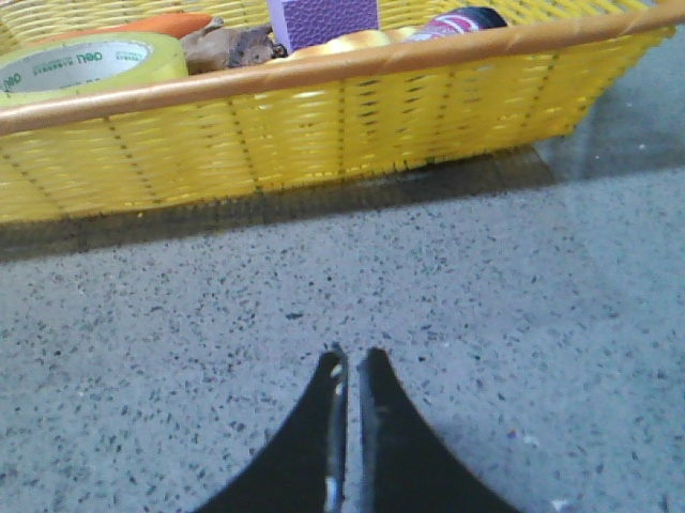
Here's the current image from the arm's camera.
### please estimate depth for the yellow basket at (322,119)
20.9cm

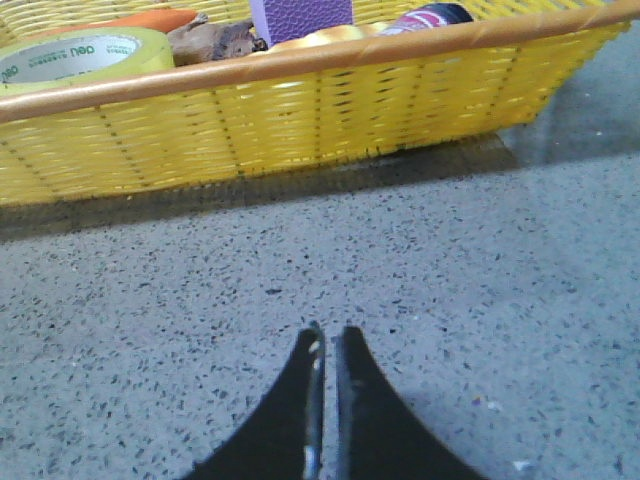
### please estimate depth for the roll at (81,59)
31.2cm

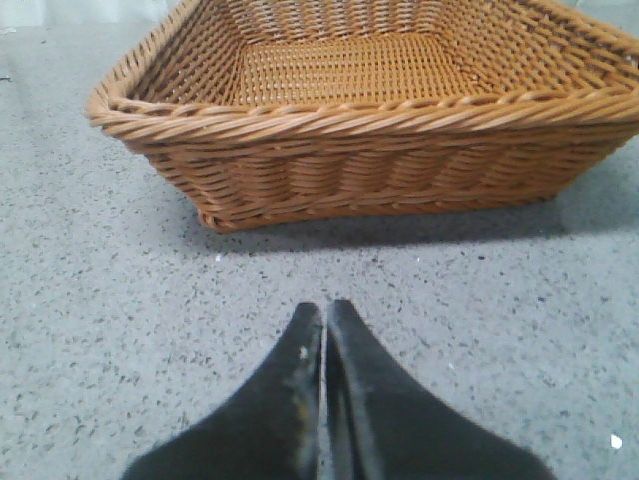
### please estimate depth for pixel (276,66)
40.1cm

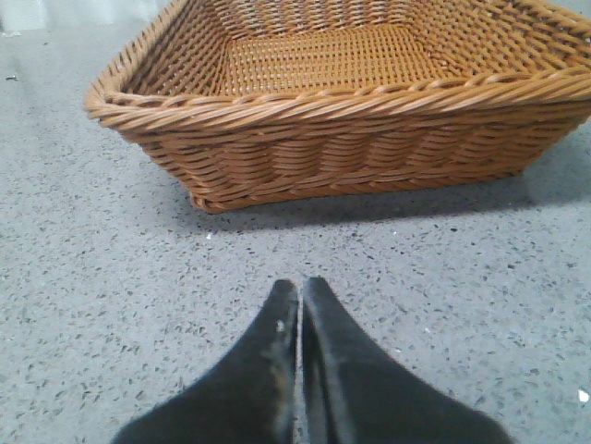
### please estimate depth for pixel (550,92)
17.5cm

